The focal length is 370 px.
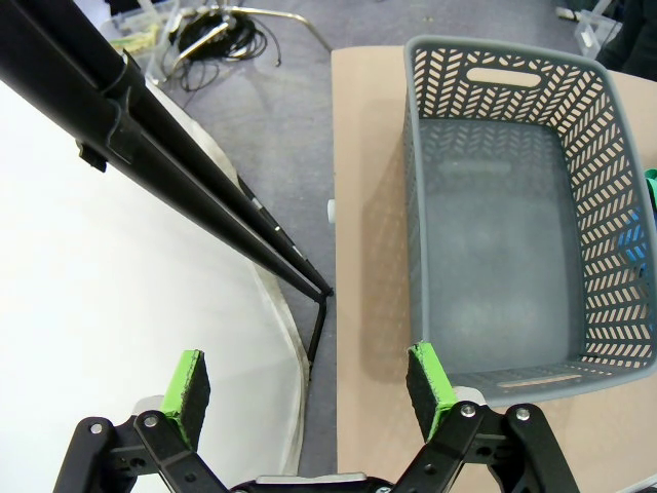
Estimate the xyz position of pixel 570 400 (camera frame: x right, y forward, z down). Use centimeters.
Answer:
(26.6, 32.6, 16.8)

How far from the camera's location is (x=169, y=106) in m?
1.219

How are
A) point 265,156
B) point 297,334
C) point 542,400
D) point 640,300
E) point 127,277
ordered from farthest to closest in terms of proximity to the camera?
point 265,156 → point 297,334 → point 127,277 → point 640,300 → point 542,400

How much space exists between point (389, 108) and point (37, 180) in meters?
0.464

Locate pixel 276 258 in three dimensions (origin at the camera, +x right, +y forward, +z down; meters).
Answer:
(-0.072, 0.510, 0.014)

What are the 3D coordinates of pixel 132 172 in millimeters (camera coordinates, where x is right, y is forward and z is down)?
(-113, 193, -44)

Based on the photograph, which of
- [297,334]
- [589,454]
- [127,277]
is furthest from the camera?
[297,334]

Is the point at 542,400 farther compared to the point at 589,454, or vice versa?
the point at 589,454

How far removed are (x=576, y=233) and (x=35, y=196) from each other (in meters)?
0.656

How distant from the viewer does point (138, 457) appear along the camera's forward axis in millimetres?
82

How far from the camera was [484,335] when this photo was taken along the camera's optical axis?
1.138 ft

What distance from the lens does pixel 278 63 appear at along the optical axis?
1.495 m

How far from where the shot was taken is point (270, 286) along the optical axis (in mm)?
1206

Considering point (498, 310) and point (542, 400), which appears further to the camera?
point (498, 310)

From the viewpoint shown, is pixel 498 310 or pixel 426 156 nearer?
pixel 498 310

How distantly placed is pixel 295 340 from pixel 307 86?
39.55 inches

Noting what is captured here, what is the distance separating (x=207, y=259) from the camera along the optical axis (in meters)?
0.861

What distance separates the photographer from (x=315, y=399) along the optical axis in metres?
1.152

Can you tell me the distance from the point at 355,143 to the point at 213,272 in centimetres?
55.6

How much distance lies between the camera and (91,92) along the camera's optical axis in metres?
0.139

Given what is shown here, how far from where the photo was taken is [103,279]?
0.440 m

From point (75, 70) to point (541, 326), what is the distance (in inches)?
17.00

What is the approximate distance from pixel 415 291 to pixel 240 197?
0.656 ft
